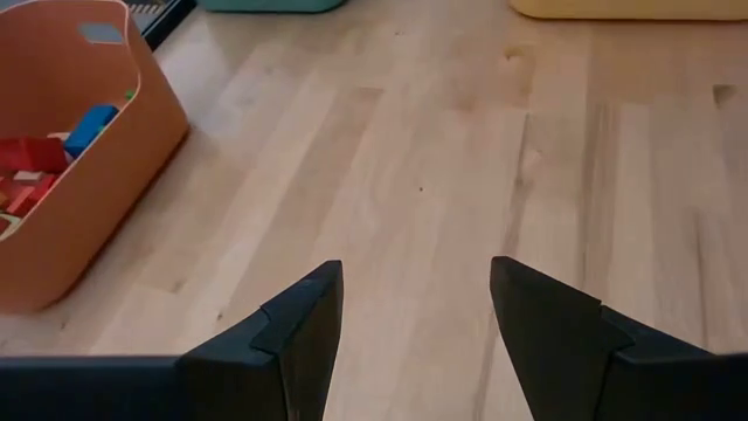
Prompt: Fingertips to the red block at (x=29, y=153), what's the distance?
Response: 42.1 cm

Prompt: Is the blue block at (x=102, y=112) sitting left or right of the fingertips?
Response: left

Prompt: Does pointing the jaws straight at the blue block at (x=102, y=112) require an upward or a downward shift in the gripper camera image?
Response: up

Prompt: From the tips of the fingers, how far forward along the approach axis is the blue block at (x=102, y=112)?
Response: 31.3 cm

